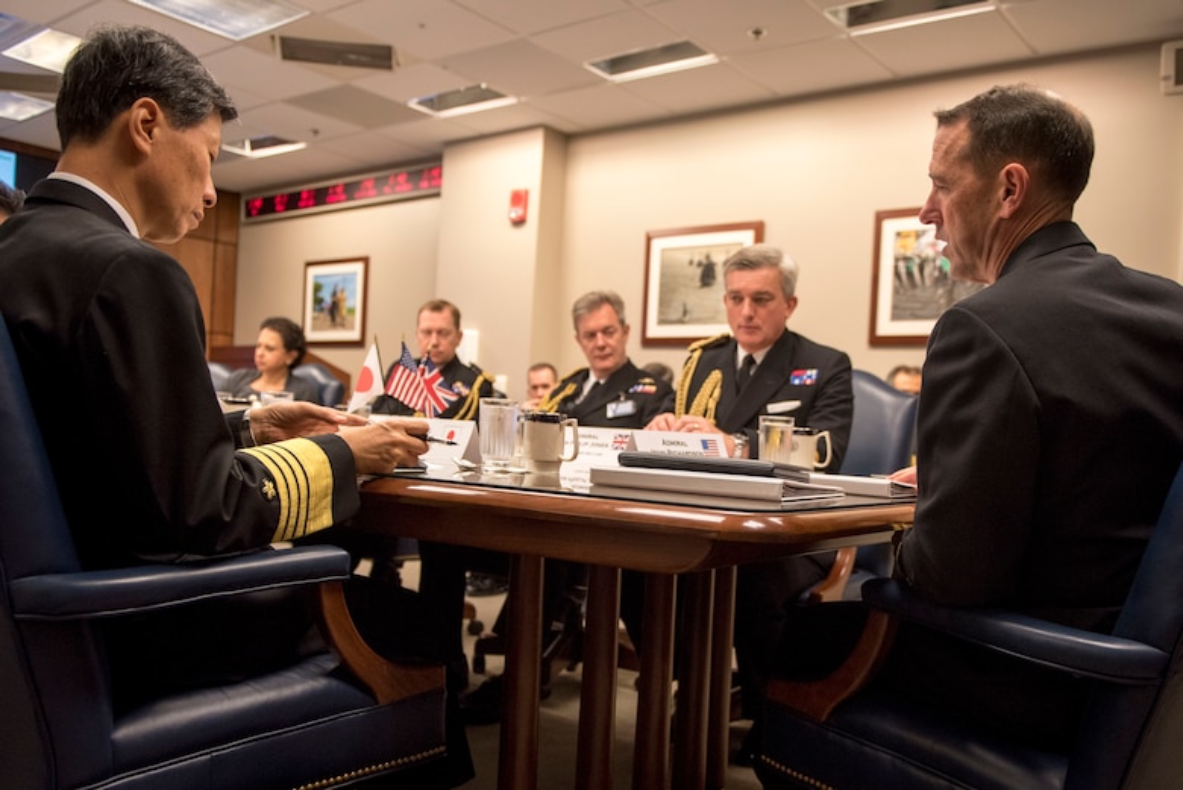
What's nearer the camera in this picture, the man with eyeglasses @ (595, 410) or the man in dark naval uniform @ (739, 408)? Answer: The man in dark naval uniform.
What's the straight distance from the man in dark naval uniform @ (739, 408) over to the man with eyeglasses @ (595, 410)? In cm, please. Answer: 67.6cm.
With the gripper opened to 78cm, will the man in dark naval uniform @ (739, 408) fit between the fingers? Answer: Yes.
